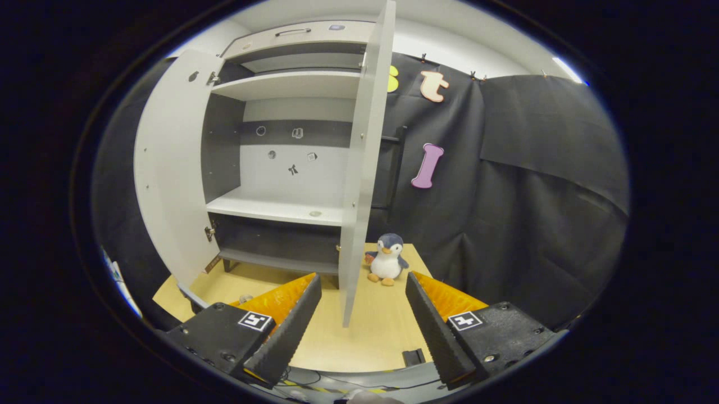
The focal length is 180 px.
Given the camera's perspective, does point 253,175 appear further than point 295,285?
Yes

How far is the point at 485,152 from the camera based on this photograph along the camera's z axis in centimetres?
85.5

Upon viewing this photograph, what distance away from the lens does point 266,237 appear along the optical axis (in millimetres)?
670

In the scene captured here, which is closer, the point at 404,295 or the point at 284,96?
the point at 284,96

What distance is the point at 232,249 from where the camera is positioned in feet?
1.747

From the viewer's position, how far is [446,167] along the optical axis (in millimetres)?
954

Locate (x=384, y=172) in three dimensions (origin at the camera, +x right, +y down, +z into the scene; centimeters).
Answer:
(14.3, -20.8, 96.2)

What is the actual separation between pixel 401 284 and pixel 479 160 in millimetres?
946

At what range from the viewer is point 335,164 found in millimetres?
687

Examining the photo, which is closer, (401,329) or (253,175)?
(401,329)

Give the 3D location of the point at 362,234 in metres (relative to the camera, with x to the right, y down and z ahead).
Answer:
(0.005, 0.042, 0.231)

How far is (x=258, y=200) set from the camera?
1.909 feet

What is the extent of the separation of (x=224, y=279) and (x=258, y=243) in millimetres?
253

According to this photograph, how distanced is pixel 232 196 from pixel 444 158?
1.094 meters

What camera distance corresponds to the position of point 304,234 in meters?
0.756

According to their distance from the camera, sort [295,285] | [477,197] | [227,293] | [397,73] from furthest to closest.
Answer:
[477,197] > [397,73] > [227,293] > [295,285]

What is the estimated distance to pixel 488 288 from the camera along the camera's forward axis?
0.771 meters

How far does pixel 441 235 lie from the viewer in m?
1.089

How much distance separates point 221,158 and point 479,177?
1331 mm

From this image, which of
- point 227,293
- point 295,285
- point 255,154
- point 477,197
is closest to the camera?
point 295,285

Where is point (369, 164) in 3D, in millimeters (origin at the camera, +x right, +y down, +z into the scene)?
(13, -52, 192)

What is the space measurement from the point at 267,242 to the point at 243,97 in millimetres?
660

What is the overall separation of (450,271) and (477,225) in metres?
0.455
